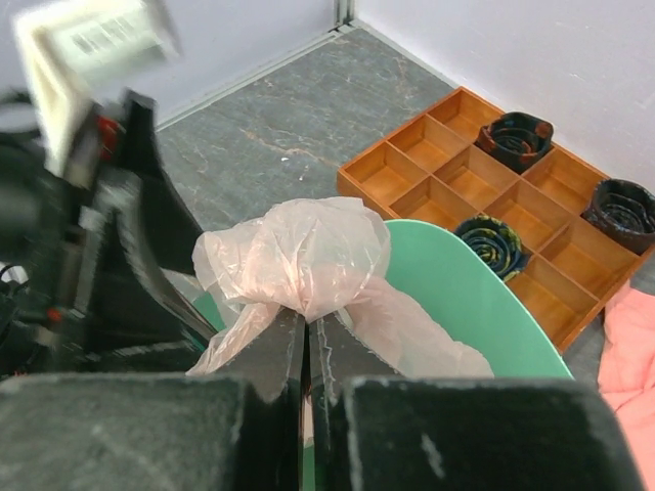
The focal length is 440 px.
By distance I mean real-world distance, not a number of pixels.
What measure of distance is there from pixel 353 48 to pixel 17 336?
698mm

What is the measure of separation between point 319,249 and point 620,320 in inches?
20.84

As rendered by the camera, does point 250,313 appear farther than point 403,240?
No

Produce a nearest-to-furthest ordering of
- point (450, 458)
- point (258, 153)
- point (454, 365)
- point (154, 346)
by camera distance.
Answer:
point (450, 458) → point (454, 365) → point (154, 346) → point (258, 153)

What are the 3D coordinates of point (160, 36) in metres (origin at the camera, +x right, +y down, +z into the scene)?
(-0.059, -0.074, 0.153)

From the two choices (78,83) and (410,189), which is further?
(410,189)

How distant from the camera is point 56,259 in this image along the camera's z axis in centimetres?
17.5

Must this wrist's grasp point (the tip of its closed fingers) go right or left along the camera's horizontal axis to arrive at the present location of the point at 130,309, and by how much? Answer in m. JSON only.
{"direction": "left", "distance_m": 0.077}

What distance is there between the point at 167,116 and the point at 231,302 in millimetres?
689

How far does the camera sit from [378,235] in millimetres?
134

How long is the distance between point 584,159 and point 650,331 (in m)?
0.279

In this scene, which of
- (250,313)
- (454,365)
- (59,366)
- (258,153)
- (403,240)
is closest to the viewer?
(250,313)

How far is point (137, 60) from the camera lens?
15.6cm

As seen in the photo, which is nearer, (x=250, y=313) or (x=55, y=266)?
(x=250, y=313)

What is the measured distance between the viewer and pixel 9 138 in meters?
0.186

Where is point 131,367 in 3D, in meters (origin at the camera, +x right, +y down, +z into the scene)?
(-0.089, 0.056, 0.197)

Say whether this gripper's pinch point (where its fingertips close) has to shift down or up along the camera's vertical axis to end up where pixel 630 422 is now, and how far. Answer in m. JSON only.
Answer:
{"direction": "down", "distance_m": 0.160}

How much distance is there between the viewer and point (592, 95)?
0.613 metres

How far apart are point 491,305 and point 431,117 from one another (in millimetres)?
441

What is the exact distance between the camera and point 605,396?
0.466 m

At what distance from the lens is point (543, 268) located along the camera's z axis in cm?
52.8

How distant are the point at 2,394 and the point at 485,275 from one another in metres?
0.277

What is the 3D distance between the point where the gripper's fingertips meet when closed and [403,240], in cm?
17.0

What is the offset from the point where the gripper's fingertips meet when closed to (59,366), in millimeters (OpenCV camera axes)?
(-100, 31, 22)

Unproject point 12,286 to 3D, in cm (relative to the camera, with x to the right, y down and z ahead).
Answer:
(-35.3, 4.6, 48.0)

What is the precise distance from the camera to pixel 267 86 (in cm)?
76.3

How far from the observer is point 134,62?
15.6 centimetres
